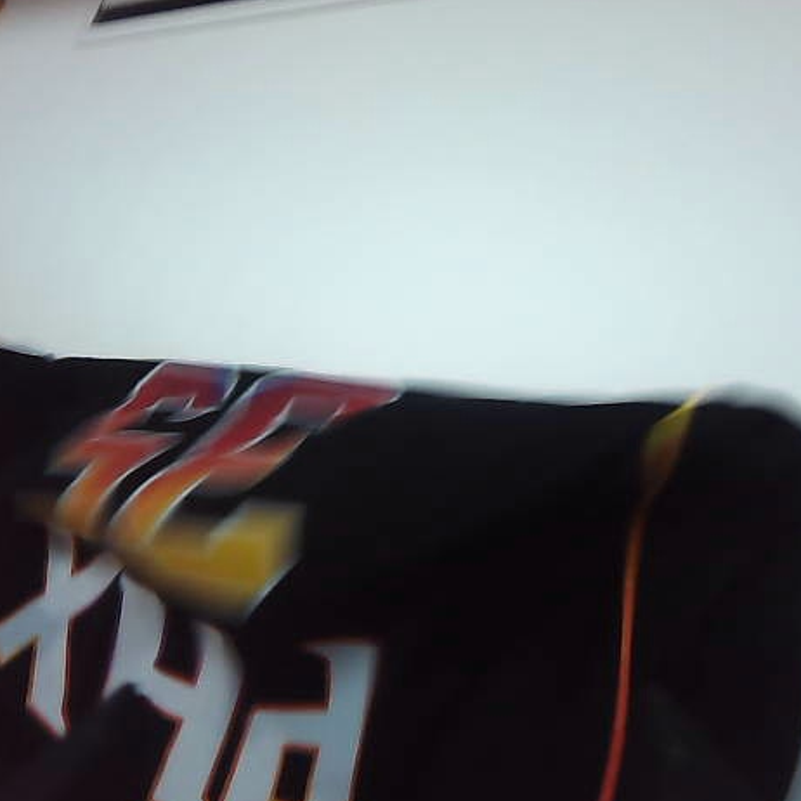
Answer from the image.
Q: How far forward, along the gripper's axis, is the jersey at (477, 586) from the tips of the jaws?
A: about 12.3 cm
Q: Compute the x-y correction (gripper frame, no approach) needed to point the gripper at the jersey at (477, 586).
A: right: 0.9 cm and down: 9.9 cm
